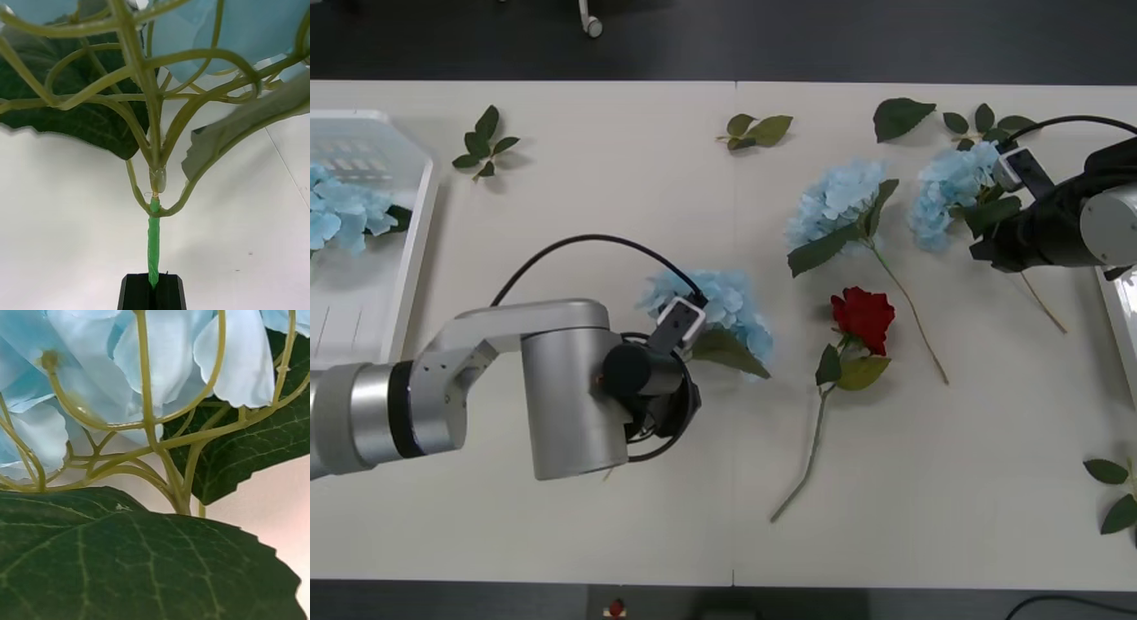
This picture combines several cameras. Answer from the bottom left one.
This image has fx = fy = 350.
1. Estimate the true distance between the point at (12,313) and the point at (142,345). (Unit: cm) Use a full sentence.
distance from the point at (12,313) to the point at (142,345) is roughly 3.0cm
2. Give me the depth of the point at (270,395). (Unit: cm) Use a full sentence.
Along the camera's viewing axis, the point at (270,395) is 8.2cm out.
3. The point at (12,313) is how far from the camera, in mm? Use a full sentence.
The point at (12,313) sits 76mm from the camera.
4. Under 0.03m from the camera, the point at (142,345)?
No
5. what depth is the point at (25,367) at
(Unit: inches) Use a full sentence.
Measured from the camera, the point at (25,367) is 3.5in away.
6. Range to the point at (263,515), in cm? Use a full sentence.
The estimated depth of the point at (263,515) from the camera is 14.5cm.
